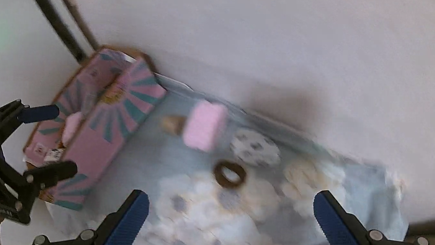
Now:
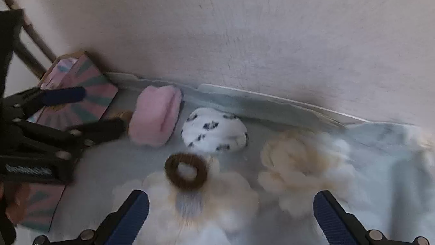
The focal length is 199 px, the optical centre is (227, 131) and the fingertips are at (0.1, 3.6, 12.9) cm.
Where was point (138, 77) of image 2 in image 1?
[190, 88]
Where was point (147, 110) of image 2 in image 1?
[201, 121]
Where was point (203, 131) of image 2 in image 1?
[249, 148]
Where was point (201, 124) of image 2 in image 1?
[248, 143]
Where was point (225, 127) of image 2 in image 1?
[265, 149]
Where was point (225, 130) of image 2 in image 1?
[265, 151]
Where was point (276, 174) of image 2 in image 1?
[293, 186]
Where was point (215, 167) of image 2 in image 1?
[251, 175]
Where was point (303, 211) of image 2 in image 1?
[308, 214]
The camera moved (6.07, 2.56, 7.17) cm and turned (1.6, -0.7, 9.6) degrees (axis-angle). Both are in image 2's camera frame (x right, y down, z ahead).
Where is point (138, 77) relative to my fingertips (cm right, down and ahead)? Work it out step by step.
In image 1: (190, 88)
Lens distortion: too large to triangulate
Depth ≈ 27.0 cm
Right of the camera ≈ -13.4 cm
Down from the camera ≈ -8.1 cm
From the fingertips = (right, down, depth) - fingertips = (-13.4, -8.1, 27.0) - (0.1, 3.6, 12.9) = (-13.5, -11.7, 14.1) cm
Between the fingers? no
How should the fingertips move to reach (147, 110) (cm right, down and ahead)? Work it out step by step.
In image 1: (201, 121)
Lens distortion: too large to triangulate
Depth ≈ 22.3 cm
Right of the camera ≈ -9.6 cm
Down from the camera ≈ -2.5 cm
From the fingertips = (right, down, depth) - fingertips = (-9.6, -2.5, 22.3) - (0.1, 3.6, 12.9) = (-9.7, -6.1, 9.4) cm
Between the fingers? no
